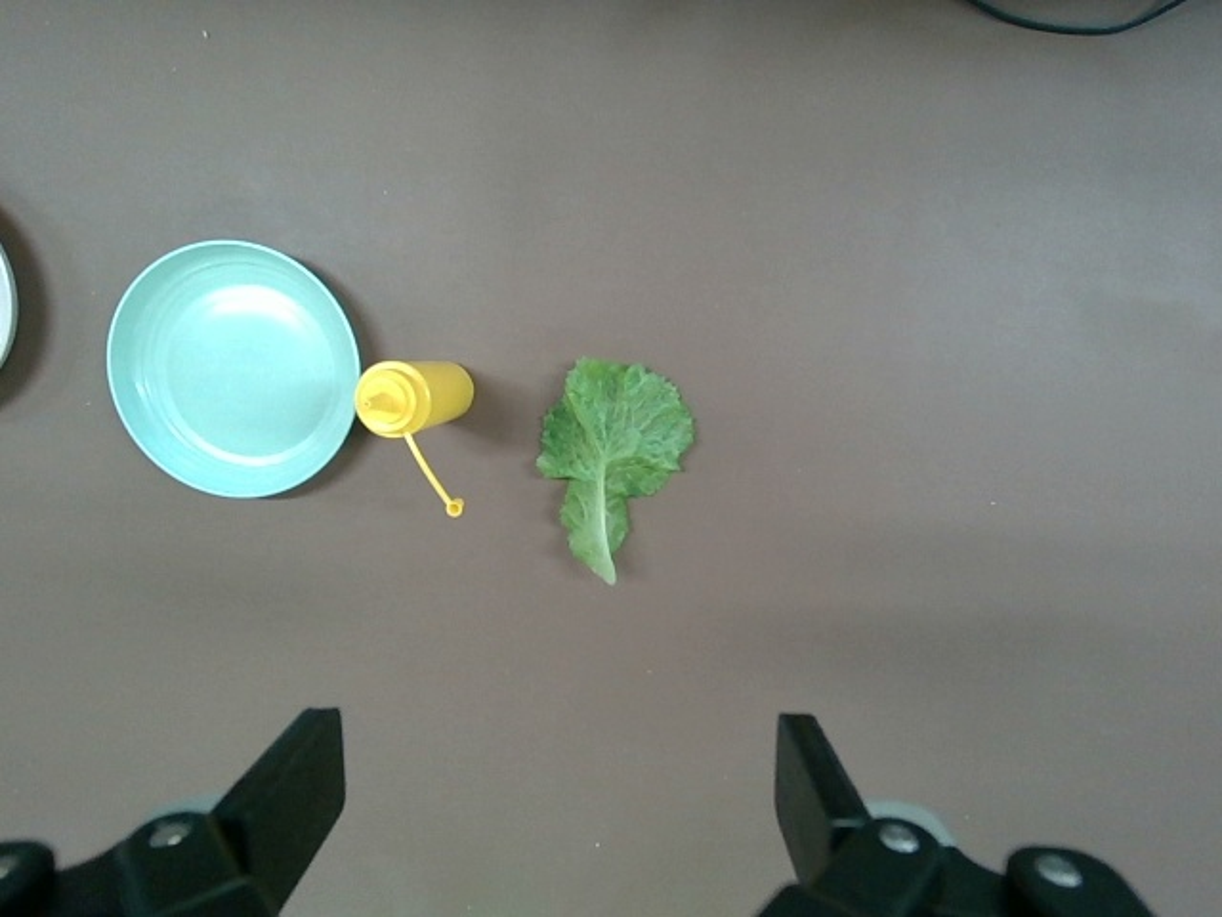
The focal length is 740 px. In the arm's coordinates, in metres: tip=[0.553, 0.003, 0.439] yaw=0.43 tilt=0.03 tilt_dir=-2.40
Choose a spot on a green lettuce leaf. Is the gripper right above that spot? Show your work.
Green lettuce leaf: at (611, 436)
Where the gripper would land: (610, 471)
Gap right in the picture ~ 0.000 m
Gap up in the picture ~ 0.027 m
Picture right, in the arm's axes = (cos(yaw), sin(yaw)) = (cos(0.43), sin(0.43)) = (0.909, 0.417)
Picture up, in the arm's axes = (-sin(yaw), cos(yaw)) = (-0.417, 0.909)
Move = gap right * picture right + gap up * picture up = 0.000 * (0.909, 0.417) + 0.027 * (-0.417, 0.909) = (-0.011, 0.025) m
Goal = tip + move = (0.553, 0.003) + (-0.011, 0.025) = (0.542, 0.028) m
Distance to move = sqrt((-0.011)**2 + 0.025**2) = 0.027 m
Lined up (within 0.02 m)? 0.027 >= 0.02, so no
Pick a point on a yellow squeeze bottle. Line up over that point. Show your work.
Yellow squeeze bottle: at (419, 398)
Where the gripper would land: (610, 471)
Gap right in the picture ~ -0.114 m
Gap up in the picture ~ 0.063 m
Picture right, in the arm's axes = (cos(yaw), sin(yaw)) = (cos(0.43), sin(0.43)) = (0.909, 0.417)
Picture up, in the arm's axes = (-sin(yaw), cos(yaw)) = (-0.417, 0.909)
Move = gap right * picture right + gap up * picture up = -0.114 * (0.909, 0.417) + 0.063 * (-0.417, 0.909) = (-0.130, 0.010) m
Goal = tip + move = (0.553, 0.003) + (-0.130, 0.010) = (0.423, 0.013) m
Distance to move = sqrt((-0.130)**2 + 0.010**2) = 0.130 m
Already lined up (within 0.02 m)? 0.130 >= 0.02, so no
